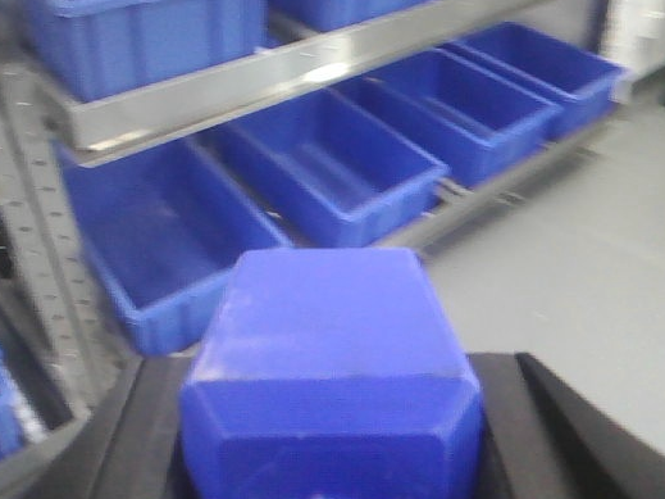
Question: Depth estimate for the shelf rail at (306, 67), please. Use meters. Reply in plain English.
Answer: From the lens, the shelf rail at (306, 67) is about 1.15m away.

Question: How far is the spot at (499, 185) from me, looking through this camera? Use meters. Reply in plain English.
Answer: The spot at (499, 185) appears at a camera distance of 1.82m.

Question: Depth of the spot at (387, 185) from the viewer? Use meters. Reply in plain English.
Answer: The range from the camera to the spot at (387, 185) is 1.70m.

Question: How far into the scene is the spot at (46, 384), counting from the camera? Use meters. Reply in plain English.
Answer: The image puts the spot at (46, 384) at a depth of 1.21m.

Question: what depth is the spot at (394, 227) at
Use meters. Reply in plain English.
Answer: The distance between the lens and the spot at (394, 227) is 1.54m.

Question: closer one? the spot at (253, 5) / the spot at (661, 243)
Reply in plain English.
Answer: Comparing how far the spot at (253, 5) and the spot at (661, 243) are from the camera, the nearer is the spot at (253, 5).

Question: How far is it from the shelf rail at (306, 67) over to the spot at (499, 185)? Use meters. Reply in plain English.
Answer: The direct distance between the shelf rail at (306, 67) and the spot at (499, 185) works out to 0.86m.

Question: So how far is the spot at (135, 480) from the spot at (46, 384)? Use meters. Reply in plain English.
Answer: The Euclidean distance from the spot at (135, 480) to the spot at (46, 384) measures 1.26m.

